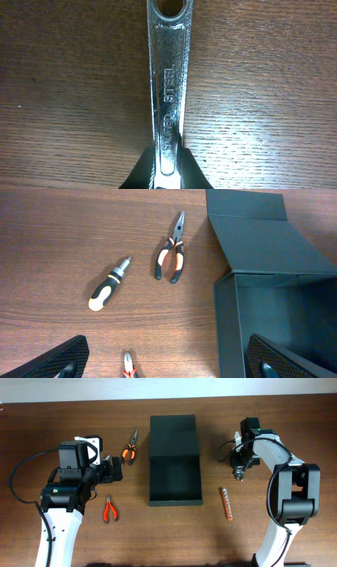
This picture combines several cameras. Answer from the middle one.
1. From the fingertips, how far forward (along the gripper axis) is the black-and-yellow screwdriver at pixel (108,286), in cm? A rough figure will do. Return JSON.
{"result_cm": 19}
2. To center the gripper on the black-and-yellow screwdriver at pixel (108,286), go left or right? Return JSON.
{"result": "left"}
